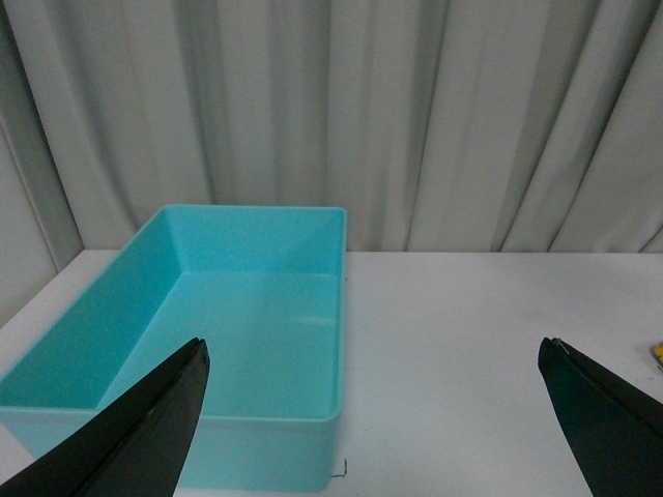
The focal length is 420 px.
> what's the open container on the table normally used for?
holding or storing things
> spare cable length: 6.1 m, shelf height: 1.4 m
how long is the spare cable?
the spare cable is 6.1 m long.
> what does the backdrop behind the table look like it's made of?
it looks like it's made of grey fabric, hung like a curtain.
> Identify the one closer to the camera: the spot at pixel (126, 351) or the spot at pixel (168, 210). Reply in plain English.
It's the spot at pixel (126, 351).
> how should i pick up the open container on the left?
grip it by the rim
